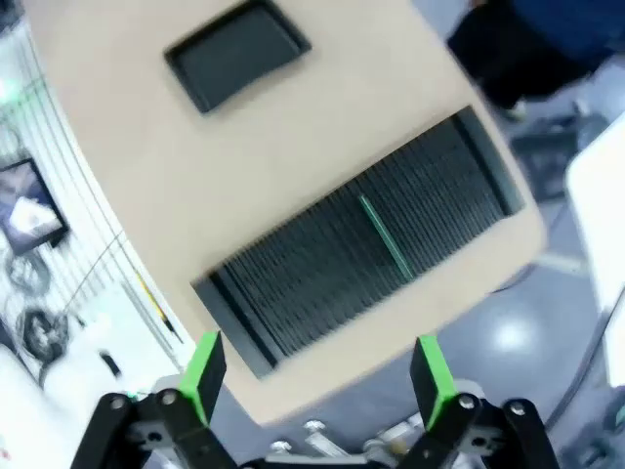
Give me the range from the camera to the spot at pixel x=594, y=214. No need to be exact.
0.55 m
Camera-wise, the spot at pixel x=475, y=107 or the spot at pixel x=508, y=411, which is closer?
the spot at pixel x=508, y=411
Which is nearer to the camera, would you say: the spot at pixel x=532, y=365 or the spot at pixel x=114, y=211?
the spot at pixel x=114, y=211
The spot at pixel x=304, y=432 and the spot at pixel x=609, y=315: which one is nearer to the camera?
the spot at pixel x=609, y=315
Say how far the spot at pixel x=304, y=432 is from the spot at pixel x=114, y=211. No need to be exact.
1.44 m
